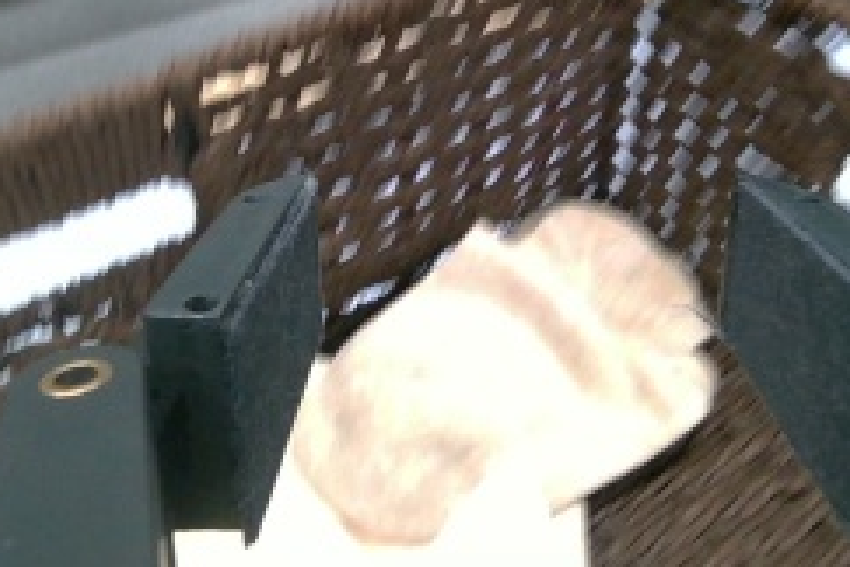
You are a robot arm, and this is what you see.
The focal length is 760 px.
gripper opening for the tan cloth at x=529, y=372 (m):
0.076
depth of the dark brown wicker basket (m):
0.225
the tan cloth at x=529, y=372 distance from viewpoint (m):
0.218
